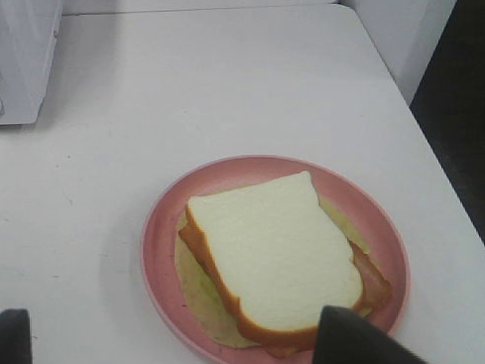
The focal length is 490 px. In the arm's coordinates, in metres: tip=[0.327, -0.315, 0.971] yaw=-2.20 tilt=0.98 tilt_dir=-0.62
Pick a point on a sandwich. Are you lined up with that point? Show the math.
Sandwich: at (272, 254)
Where the gripper would land if lowered straight down: below the image
Gap right in the image ≈ 0.075 m
Gap up in the image ≈ 0.142 m
Image right, in the arm's axes = (cos(yaw), sin(yaw)) = (cos(-2.20), sin(-2.20)) = (-0.589, -0.808)
Image up, in the arm's axes = (-sin(yaw), cos(yaw)) = (0.808, -0.589)
Move = gap right · image right + gap up · image up = 0.075 · (-0.589, -0.808) + 0.142 · (0.808, -0.589) = (0.071, -0.144) m
Goal = tip + move = (0.327, -0.315) + (0.071, -0.144) = (0.398, -0.459) m
Length of the move = √(0.071² + (-0.144)²) = 0.161 m
Lined up (within 0.02 m)? 0.161 ≥ 0.02, so no
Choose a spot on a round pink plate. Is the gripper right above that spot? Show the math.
Round pink plate: at (165, 283)
Where the gripper would land if lowered straight down: below the image
Gap right in the image ≈ -0.004 m
Gap up in the image ≈ 0.142 m
Image right, in the arm's axes = (cos(yaw), sin(yaw)) = (cos(-2.20), sin(-2.20)) = (-0.589, -0.808)
Image up, in the arm's axes = (-sin(yaw), cos(yaw)) = (0.808, -0.589)
Move = gap right · image right + gap up · image up = -0.004 · (-0.589, -0.808) + 0.142 · (0.808, -0.589) = (0.117, -0.080) m
Goal = tip + move = (0.327, -0.315) + (0.117, -0.080) = (0.444, -0.395) m
Length of the move = √(0.117² + (-0.080)²) = 0.142 m
Lined up (within 0.02 m)? 0.142 ≥ 0.02, so no
